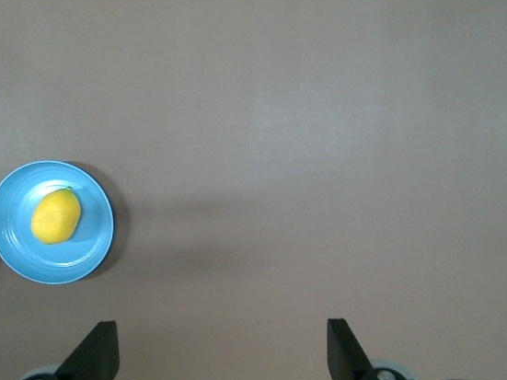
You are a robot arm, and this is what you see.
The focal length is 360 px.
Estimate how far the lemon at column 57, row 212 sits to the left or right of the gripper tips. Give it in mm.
Left 263 millimeters
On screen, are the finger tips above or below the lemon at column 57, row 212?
Below
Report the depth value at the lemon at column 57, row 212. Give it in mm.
518 millimeters
